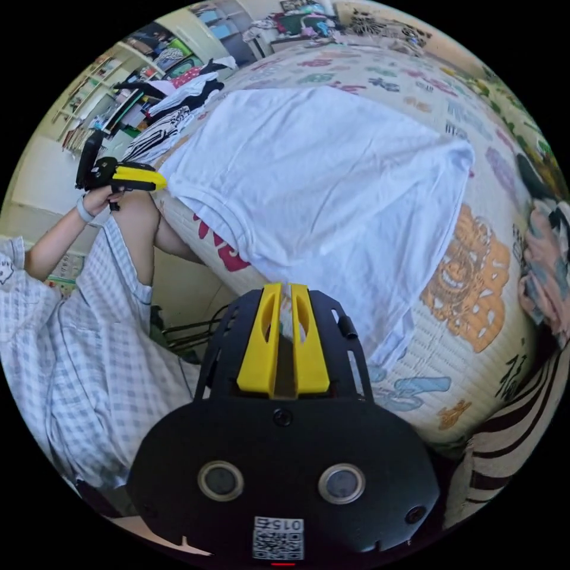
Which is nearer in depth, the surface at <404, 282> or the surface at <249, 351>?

the surface at <249, 351>

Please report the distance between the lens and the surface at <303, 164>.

about 16.5 cm

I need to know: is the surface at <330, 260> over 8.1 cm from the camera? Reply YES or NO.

YES

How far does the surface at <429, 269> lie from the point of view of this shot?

about 12.1 cm

